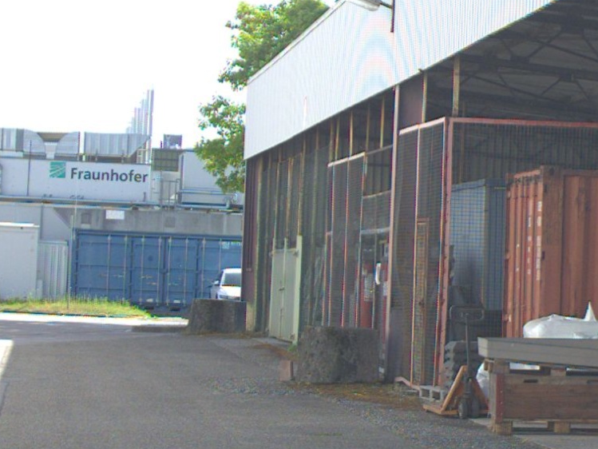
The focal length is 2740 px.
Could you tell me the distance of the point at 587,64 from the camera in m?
48.2

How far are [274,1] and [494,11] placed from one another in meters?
43.2

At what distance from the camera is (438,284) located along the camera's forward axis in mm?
33390

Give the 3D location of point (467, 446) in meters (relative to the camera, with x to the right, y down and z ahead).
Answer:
(1.44, 1.88, 23.32)

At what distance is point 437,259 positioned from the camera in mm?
35363

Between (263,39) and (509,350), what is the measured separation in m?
43.5

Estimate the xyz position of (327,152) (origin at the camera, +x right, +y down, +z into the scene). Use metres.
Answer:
(0.54, -1.36, 51.56)

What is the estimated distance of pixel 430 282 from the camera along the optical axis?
3519cm

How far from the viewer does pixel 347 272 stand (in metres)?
46.8

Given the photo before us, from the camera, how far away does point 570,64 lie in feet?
154

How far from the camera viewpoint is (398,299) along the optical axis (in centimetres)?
3957

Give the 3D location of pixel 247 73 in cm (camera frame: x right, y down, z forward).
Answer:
(-137, -395, 7253)

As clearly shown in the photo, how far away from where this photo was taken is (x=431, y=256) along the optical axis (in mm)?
35268

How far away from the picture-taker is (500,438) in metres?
24.3
